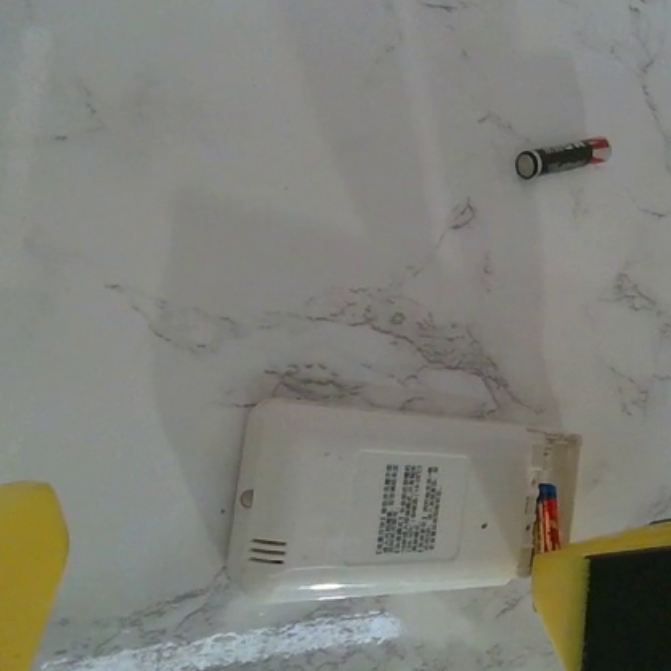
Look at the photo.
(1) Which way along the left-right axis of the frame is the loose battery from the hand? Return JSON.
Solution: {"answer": "right"}
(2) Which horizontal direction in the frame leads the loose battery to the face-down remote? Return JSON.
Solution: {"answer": "left"}
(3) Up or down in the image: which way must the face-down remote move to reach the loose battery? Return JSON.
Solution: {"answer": "up"}
